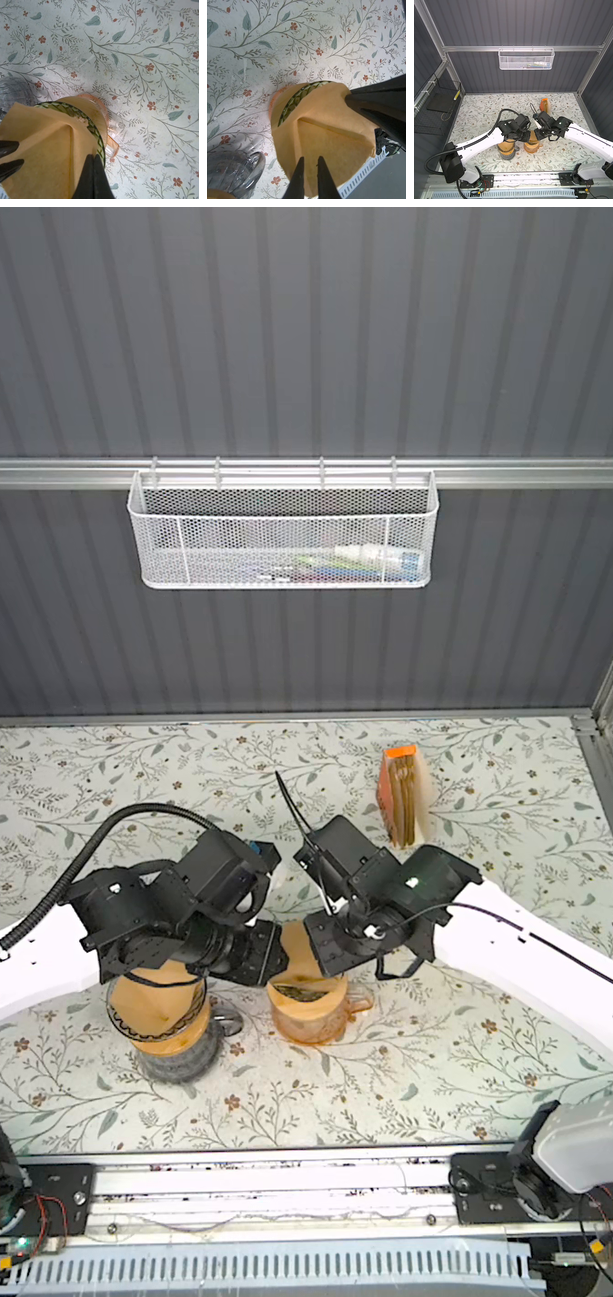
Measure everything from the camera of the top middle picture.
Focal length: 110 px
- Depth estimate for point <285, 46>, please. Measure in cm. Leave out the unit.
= 24.0
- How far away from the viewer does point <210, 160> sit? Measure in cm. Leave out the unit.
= 17.8
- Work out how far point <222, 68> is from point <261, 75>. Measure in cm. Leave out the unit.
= 6.4
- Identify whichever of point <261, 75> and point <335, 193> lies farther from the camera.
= point <261, 75>
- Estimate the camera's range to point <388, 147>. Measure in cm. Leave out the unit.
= 38.1
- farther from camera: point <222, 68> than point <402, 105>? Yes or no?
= Yes.
